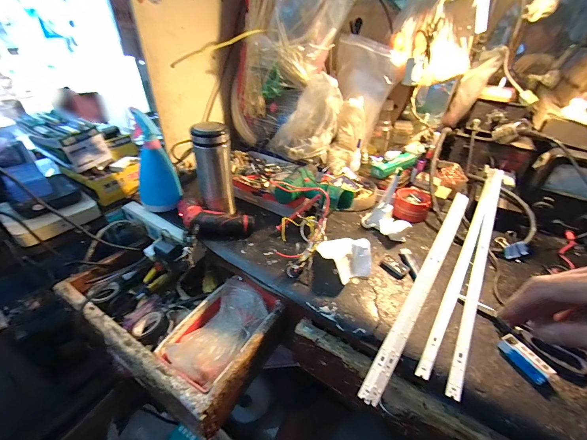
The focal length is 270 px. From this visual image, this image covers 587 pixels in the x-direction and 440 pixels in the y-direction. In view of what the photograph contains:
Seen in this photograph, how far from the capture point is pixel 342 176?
2.330ft

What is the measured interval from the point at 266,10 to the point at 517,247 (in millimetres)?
788

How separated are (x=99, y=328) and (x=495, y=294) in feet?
2.25

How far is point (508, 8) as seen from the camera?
2.261ft

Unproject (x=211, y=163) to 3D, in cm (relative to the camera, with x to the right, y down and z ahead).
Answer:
(-16.1, -11.1, 53.8)

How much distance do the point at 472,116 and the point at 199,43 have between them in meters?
0.75

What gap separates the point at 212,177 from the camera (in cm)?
55.5

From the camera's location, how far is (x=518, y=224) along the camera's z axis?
66.5 centimetres

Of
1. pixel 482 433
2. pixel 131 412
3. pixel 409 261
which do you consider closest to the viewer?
pixel 482 433

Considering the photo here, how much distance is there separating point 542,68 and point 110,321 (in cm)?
165.9

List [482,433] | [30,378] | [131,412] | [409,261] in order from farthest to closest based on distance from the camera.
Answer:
[131,412] → [30,378] → [409,261] → [482,433]

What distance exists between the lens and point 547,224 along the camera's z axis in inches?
25.02

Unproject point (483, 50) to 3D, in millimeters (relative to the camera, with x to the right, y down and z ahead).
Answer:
(476, -425, 688)

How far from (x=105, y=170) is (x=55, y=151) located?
0.09 meters

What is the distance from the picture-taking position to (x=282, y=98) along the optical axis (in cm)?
79.6

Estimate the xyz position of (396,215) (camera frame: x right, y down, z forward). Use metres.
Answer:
(0.248, -0.012, 0.662)

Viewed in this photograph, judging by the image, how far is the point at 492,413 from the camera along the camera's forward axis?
34.7 cm

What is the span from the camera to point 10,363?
1.906 feet

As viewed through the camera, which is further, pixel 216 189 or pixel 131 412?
pixel 131 412

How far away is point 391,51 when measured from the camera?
680mm

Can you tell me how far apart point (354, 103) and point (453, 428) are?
2.255 ft

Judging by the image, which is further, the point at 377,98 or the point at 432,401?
the point at 377,98

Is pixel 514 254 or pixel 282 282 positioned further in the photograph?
pixel 514 254
